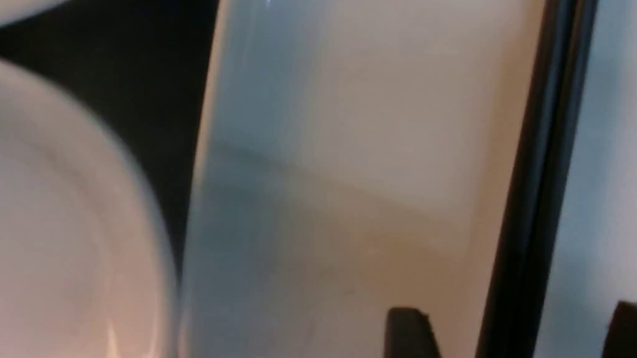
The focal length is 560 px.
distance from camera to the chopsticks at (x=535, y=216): 142 millimetres
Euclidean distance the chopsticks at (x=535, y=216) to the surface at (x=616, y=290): 34 millimetres
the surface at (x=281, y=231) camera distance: 155 millimetres
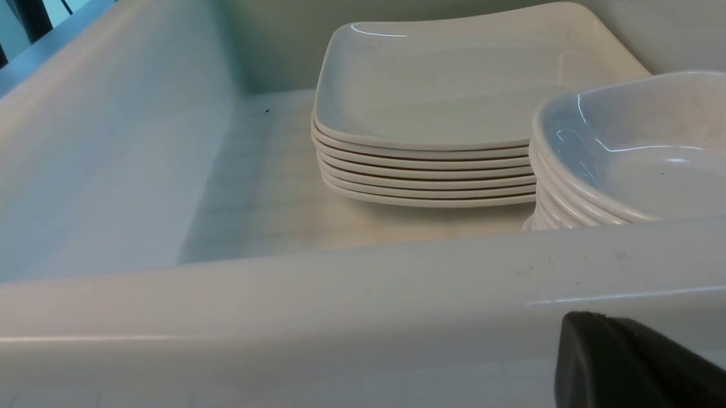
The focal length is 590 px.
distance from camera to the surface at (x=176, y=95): 438 millimetres
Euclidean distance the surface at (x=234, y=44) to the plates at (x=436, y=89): 237 millimetres
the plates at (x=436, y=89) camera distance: 444 millimetres
